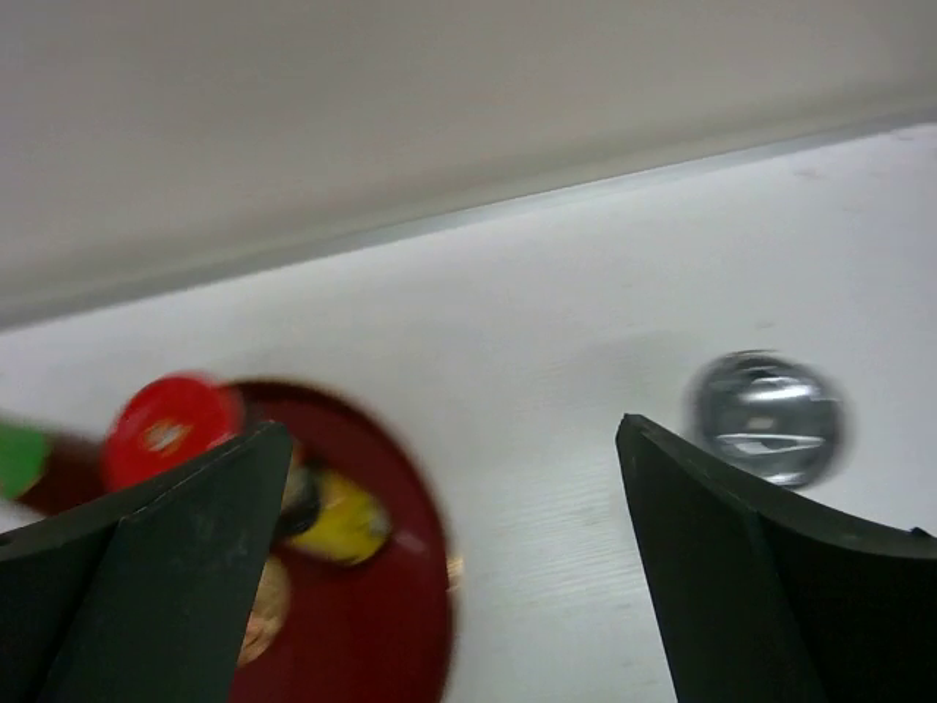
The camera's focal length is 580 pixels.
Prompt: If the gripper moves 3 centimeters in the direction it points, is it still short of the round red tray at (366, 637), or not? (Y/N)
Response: N

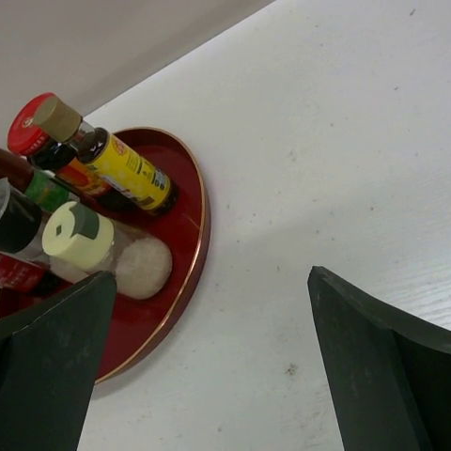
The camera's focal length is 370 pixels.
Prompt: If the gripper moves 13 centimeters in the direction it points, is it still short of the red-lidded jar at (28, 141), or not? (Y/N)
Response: Y

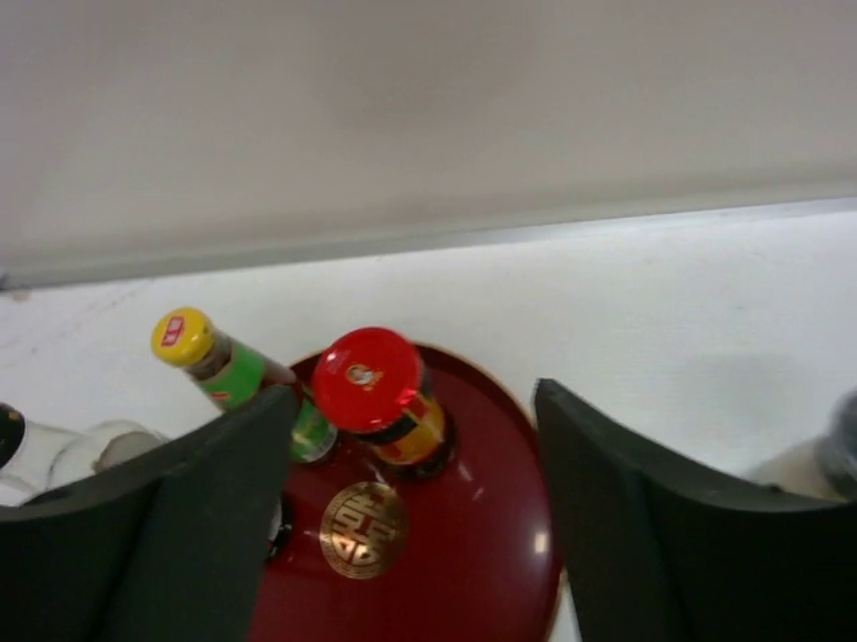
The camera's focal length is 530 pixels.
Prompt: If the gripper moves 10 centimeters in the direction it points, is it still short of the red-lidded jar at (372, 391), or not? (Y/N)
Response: N

